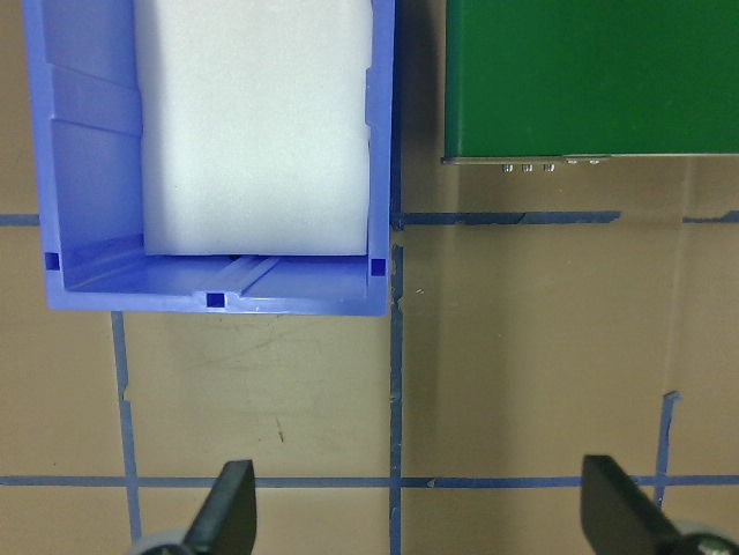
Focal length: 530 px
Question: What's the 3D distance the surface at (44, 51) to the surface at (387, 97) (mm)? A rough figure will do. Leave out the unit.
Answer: 193

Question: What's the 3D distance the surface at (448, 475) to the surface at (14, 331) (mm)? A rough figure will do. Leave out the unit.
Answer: 408

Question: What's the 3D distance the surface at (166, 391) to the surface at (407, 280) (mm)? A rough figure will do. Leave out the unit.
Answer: 237

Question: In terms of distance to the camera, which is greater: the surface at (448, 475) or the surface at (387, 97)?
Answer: surface at (448, 475)

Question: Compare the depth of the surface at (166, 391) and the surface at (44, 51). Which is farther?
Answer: surface at (166, 391)

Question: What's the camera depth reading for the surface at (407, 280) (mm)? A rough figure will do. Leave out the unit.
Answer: 454

